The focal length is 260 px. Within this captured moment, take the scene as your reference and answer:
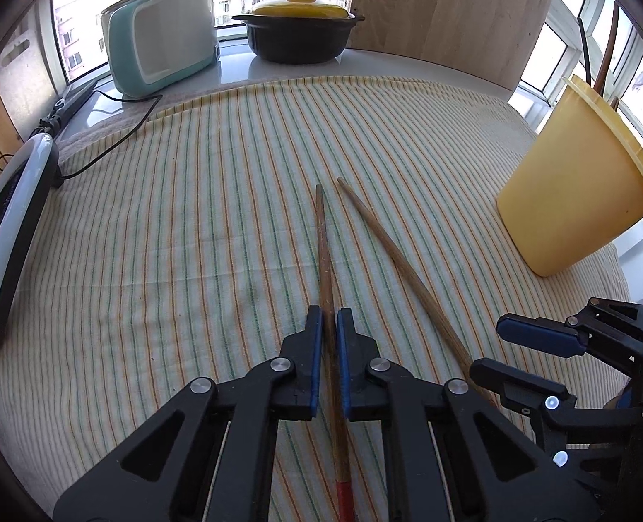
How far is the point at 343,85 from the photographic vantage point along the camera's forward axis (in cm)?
24.0

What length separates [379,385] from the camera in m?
0.074

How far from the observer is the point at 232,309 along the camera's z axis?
125 mm

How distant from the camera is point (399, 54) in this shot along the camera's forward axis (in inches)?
14.27

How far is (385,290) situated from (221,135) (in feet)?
0.573

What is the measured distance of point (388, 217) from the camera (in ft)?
0.538

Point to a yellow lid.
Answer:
(297, 8)

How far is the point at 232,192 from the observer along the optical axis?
158 mm

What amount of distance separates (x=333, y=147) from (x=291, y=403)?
181 mm

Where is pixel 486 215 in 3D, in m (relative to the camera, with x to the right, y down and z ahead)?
(0.137, -0.037, 0.179)

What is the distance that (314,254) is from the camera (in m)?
0.145

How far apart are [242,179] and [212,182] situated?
2.2 centimetres

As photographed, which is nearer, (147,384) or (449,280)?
(147,384)

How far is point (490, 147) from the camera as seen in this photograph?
0.760 feet

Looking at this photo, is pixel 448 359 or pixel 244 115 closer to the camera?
pixel 448 359

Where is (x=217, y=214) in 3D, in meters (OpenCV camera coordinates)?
(-0.066, -0.029, 0.149)

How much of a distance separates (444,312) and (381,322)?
42 mm
